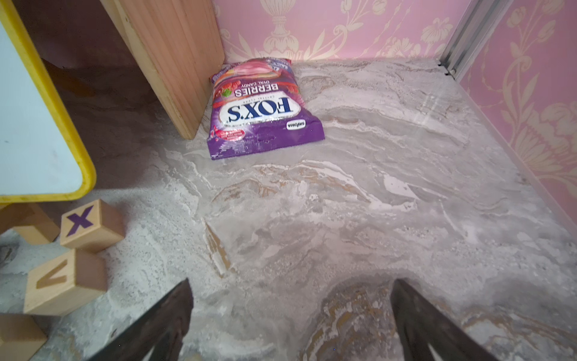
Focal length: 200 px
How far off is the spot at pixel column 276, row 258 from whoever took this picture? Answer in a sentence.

The spot at pixel column 276, row 258 appears at a camera distance of 17.6 cm.

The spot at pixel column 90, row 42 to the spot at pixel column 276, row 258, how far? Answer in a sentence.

Going straight from the spot at pixel column 90, row 42 to the spot at pixel column 276, row 258 covers 47.4 cm.

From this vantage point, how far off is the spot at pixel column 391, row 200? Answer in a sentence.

In this image, the depth of the spot at pixel column 391, row 200 is roughly 20.5 cm.

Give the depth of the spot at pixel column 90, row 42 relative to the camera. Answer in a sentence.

From the lens, the spot at pixel column 90, row 42 is about 35.2 cm away.

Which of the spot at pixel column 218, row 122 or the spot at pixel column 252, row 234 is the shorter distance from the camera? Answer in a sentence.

Measured from the camera, the closer of the spot at pixel column 218, row 122 and the spot at pixel column 252, row 234 is the spot at pixel column 252, row 234.

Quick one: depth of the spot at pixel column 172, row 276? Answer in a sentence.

The spot at pixel column 172, row 276 is at a depth of 17.0 cm.

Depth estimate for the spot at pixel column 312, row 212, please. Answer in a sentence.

From the look of it, the spot at pixel column 312, row 212 is 19.9 cm from the camera.

